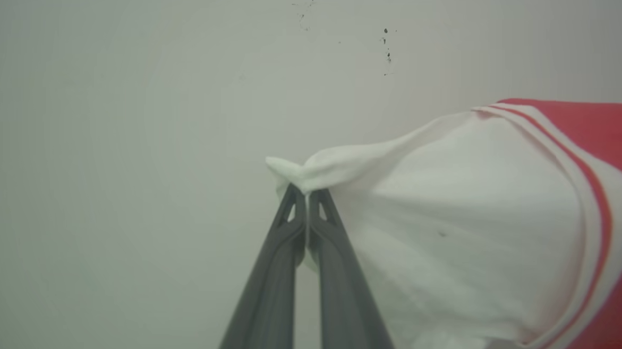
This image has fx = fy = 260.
1. Would you say the spot at pixel 447,264 lies more than 7 inches from where the camera is? True or false?
False
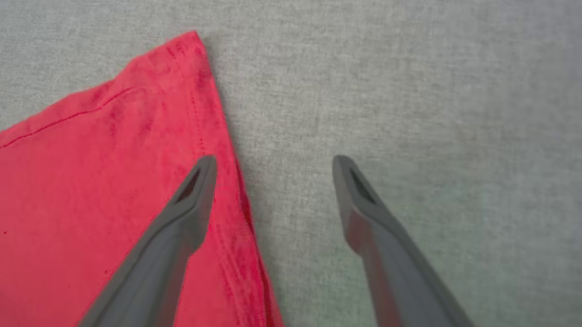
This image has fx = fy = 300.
2. Would you say the spot at pixel 391,63 lies more than 3.2 inches from where the camera is? True or false?
True
